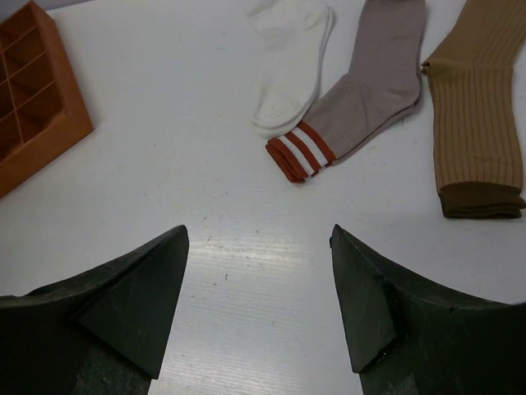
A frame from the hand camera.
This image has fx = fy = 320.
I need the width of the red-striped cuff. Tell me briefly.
Close to 60 millimetres.
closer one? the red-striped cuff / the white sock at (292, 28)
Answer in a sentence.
The red-striped cuff is the nearer one.
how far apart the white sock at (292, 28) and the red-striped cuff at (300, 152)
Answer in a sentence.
It's about 205 millimetres.
